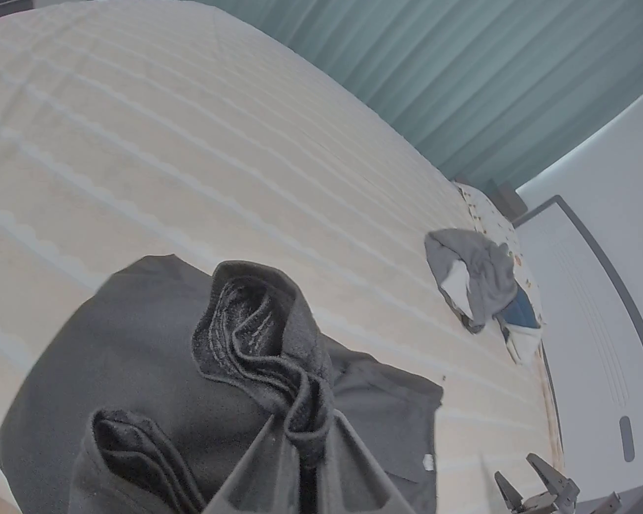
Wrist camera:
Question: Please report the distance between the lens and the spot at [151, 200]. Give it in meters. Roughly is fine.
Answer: Its depth is about 0.23 meters.

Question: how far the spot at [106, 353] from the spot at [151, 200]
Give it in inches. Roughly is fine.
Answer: About 6 inches, straight-line.

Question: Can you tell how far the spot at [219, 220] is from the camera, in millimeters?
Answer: I'd say 264 millimeters.

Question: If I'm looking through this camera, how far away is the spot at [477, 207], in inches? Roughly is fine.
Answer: Roughly 45 inches.

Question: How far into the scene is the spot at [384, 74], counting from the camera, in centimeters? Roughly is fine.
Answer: I'd say 126 centimeters.

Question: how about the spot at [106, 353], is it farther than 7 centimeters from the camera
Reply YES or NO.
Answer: YES

